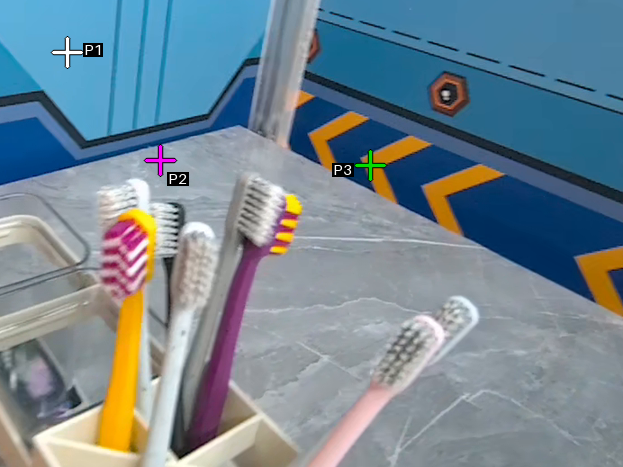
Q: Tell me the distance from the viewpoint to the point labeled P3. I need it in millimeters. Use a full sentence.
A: The distance from the camera to the point labeled P3 is 812 millimeters.
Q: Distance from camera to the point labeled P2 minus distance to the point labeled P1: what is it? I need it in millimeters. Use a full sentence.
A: Compared with the point labeled P1, the point labeled P2 is farther from the lens by 105 millimeters.
